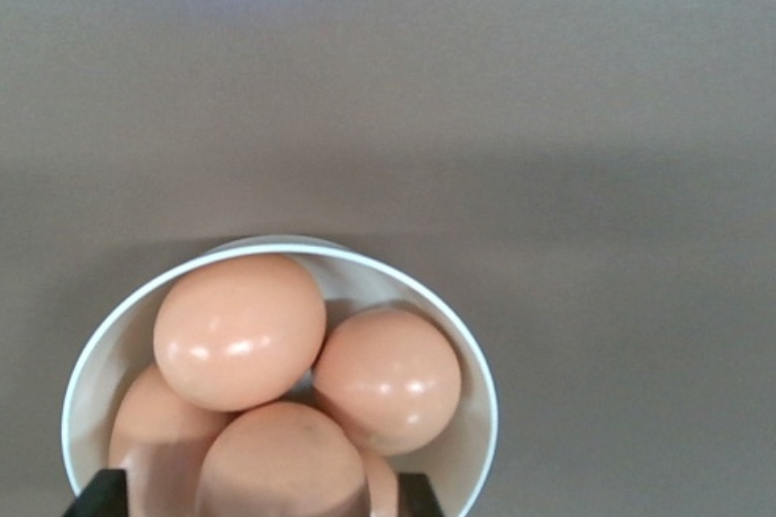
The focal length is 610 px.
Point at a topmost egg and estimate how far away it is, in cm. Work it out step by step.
Location: (280, 503)
Endpoints: (196, 510), (369, 510)
Apparent size = 369 - 196 = 173 px
Real size ≈ 4.1 cm
Distance = focal length · real size / apparent size = 610 · 4.1 / 173 = 14.5 cm
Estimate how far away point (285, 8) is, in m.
0.170
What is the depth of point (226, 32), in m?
0.172
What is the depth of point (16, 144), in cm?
17.9
